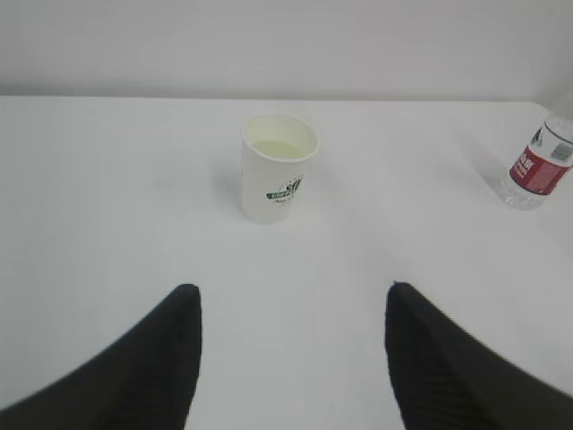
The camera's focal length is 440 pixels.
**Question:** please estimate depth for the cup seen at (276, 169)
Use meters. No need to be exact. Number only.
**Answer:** 0.44

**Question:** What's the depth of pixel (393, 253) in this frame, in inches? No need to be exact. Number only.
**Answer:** 21

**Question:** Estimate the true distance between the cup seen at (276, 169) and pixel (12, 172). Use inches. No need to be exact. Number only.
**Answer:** 12

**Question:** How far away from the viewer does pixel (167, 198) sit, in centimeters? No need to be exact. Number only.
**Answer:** 53

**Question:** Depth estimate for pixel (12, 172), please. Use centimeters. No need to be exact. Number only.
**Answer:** 51

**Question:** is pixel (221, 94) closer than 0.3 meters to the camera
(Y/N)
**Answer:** N.

